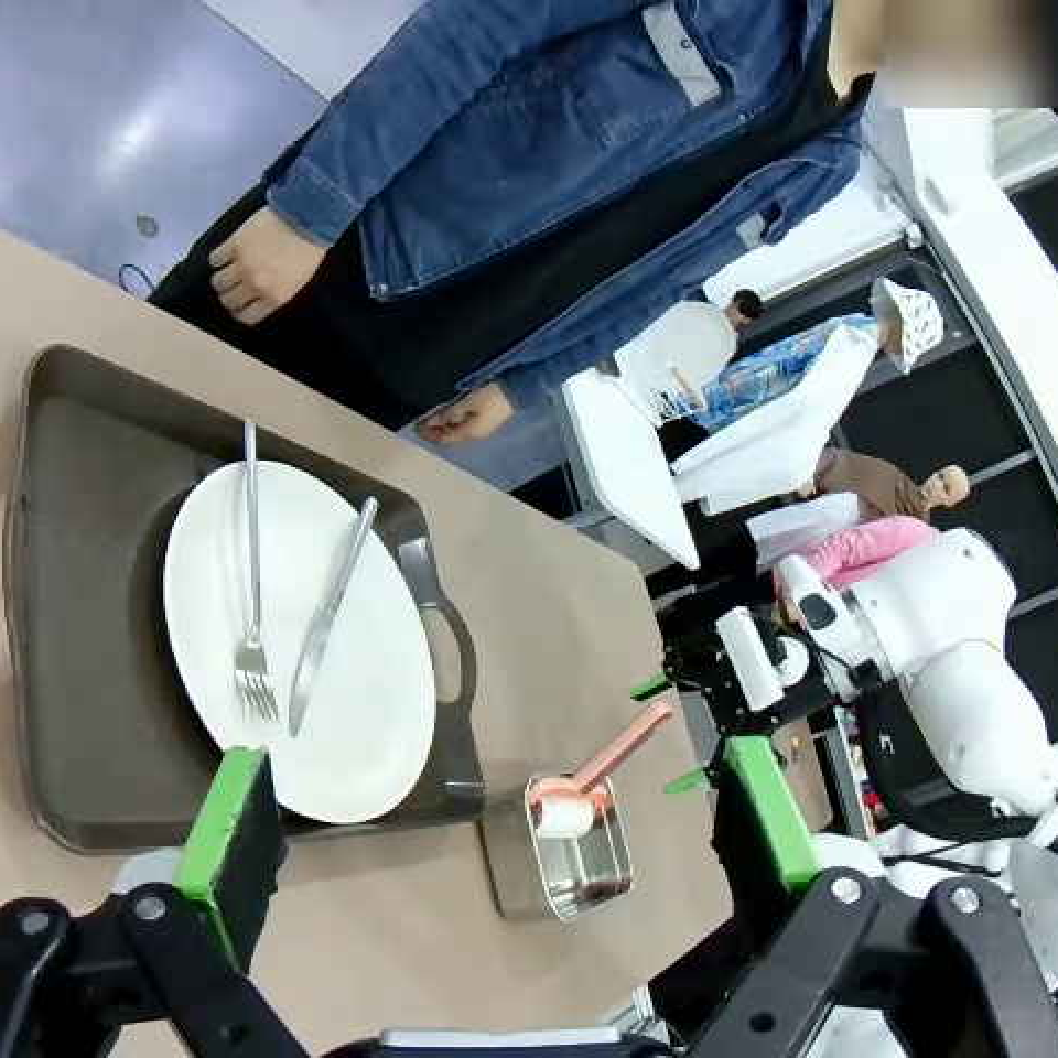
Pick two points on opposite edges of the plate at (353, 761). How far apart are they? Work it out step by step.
Physical size ≈ 25.1 cm
Edge pixels: (214, 473), (384, 812)
Size in the image = sqrt((384 - 214)^2 + (812 - 473)^2) = 379 px
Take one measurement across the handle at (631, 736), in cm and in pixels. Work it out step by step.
Physical size ≈ 10.7 cm
Edge pixels: (577, 786), (668, 703)
Size in the image = sqrt((668 - 577)^2 + (786 - 703)^2) = 123 px
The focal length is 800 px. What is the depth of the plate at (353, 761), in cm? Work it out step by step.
Distance = focal length * physical size / size in the image = 800 * 25.1 / 379 = 53.0 cm
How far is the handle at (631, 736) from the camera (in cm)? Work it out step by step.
Distance = focal length * physical size / size in the image = 800 * 10.7 / 123 = 69.6 cm
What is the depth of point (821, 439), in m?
2.092
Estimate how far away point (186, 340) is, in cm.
55.5
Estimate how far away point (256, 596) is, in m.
0.498
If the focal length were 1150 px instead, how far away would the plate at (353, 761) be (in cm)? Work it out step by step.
Distance = focal length * physical size / size in the image = 1150 * 25.1 / 379 = 76.2 cm
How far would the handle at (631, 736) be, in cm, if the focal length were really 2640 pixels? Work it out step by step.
Distance = focal length * physical size / size in the image = 2640 * 10.7 / 123 = 229.7 cm
